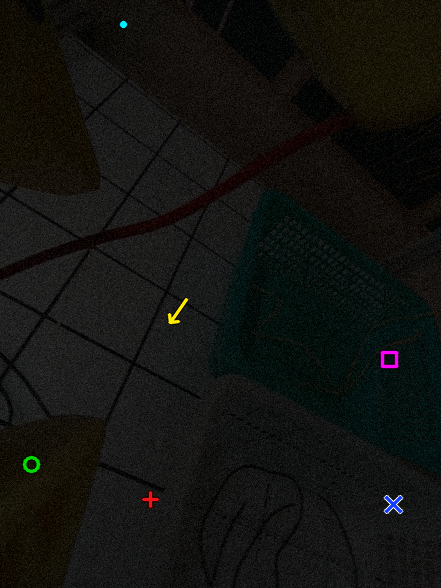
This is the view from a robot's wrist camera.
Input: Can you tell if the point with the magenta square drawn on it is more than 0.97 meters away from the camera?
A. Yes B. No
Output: B
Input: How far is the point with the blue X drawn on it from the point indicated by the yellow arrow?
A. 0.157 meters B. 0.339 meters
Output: B
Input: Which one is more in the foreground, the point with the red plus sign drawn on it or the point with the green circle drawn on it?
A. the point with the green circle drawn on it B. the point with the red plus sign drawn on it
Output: A
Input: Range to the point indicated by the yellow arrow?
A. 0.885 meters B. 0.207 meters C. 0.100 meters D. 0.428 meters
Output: D
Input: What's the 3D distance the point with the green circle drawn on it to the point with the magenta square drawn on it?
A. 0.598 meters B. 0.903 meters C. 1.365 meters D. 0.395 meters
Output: A
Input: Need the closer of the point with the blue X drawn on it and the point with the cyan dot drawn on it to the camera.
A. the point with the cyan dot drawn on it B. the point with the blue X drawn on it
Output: B
